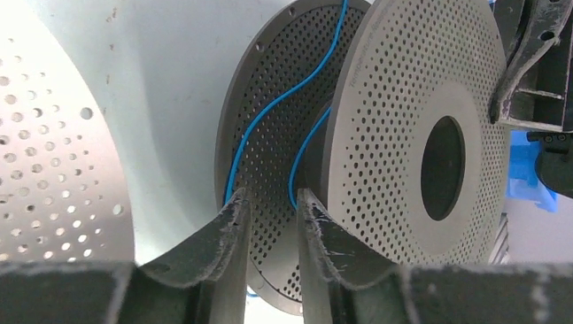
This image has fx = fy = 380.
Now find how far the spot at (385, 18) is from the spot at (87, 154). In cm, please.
11.8 centimetres.

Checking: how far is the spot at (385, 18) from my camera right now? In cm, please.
14.8 centimetres.

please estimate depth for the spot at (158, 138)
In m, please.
0.195 metres.

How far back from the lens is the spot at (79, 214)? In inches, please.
4.1 inches.

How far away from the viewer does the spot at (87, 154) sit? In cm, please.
10.6 centimetres.

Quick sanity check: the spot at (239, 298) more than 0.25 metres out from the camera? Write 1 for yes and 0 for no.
0

